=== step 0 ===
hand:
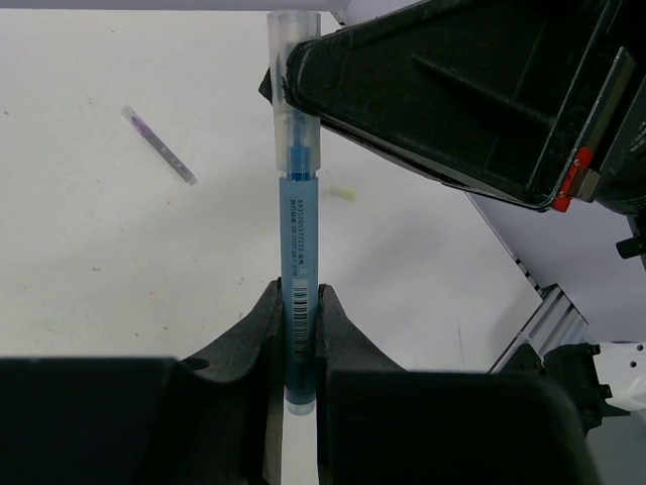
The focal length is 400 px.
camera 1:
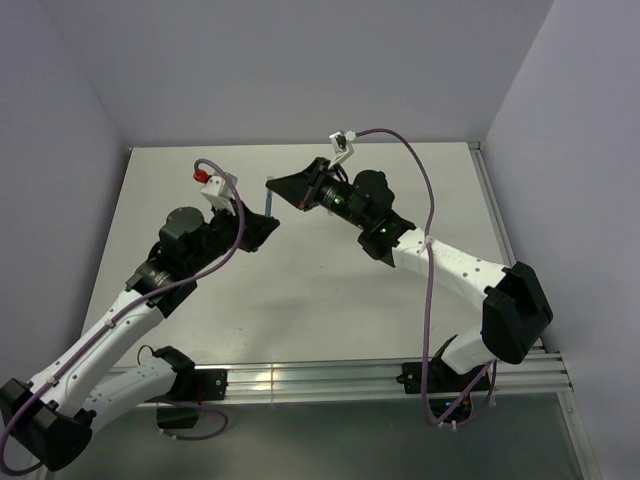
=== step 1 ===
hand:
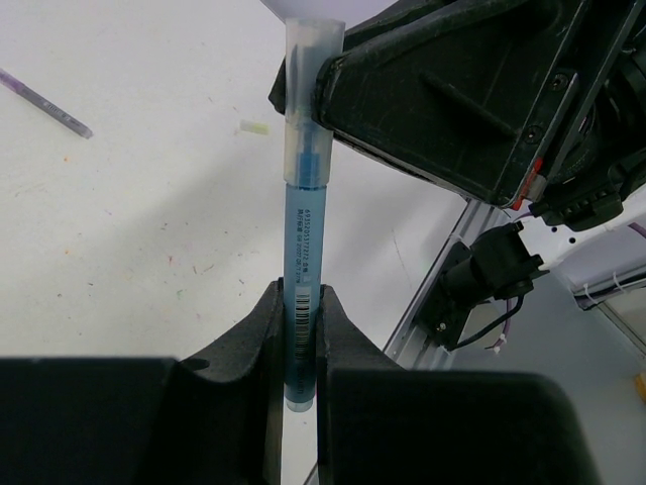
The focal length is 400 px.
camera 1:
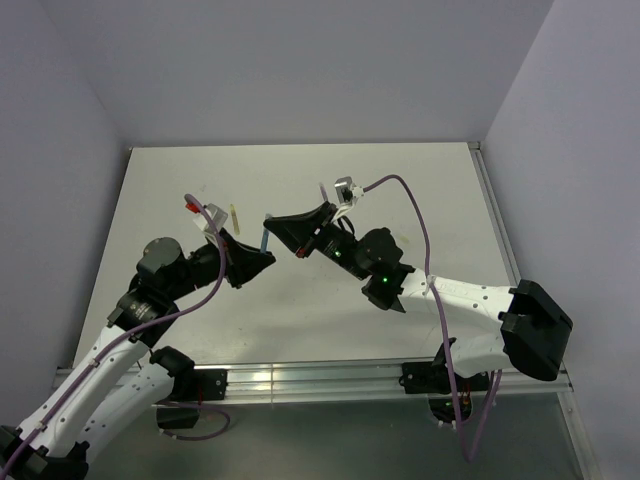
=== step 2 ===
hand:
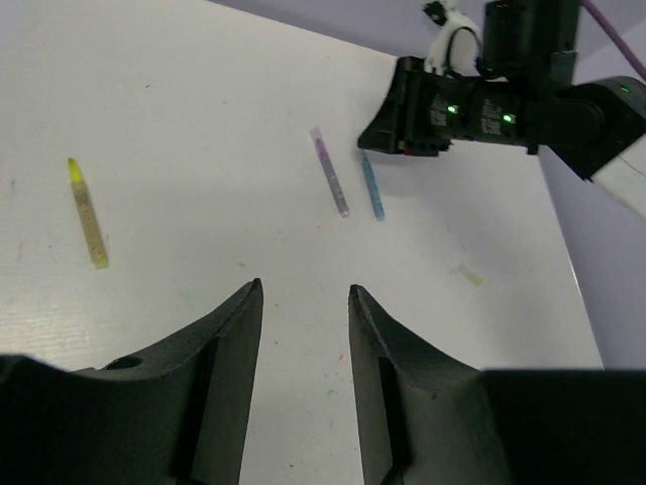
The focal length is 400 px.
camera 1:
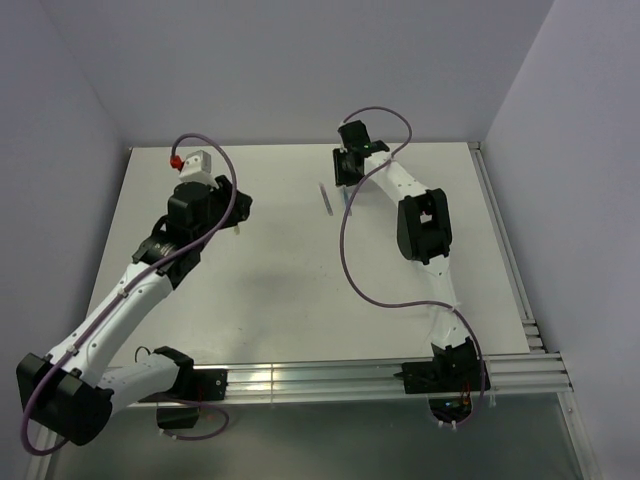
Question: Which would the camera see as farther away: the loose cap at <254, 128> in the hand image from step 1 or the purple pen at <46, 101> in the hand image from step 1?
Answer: loose cap

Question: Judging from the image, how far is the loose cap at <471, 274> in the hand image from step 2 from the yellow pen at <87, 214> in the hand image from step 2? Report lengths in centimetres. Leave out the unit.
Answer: 48.7

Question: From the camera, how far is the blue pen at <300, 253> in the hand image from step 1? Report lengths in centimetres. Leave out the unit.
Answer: 10.9

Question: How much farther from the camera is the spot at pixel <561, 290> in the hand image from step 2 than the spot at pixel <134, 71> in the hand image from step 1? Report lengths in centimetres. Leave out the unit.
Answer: 15.4

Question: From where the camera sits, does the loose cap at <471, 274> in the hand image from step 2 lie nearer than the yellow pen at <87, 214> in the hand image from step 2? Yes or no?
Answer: No.

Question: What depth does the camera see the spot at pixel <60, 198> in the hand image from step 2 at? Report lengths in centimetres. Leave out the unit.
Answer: 35.0

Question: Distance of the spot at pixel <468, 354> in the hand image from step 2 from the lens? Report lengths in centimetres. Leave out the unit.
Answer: 52.5

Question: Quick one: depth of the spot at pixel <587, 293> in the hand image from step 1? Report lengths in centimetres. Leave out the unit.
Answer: 76.0

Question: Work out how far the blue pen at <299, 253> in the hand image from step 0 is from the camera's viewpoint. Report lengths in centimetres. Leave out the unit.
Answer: 11.0

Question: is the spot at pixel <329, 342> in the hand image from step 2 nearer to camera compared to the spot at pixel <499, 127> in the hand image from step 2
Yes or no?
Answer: No.

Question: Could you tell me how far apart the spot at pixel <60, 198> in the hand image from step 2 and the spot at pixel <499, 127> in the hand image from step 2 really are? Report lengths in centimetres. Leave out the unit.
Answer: 39.7

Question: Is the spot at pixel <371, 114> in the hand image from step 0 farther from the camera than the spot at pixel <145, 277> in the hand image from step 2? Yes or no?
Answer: No.

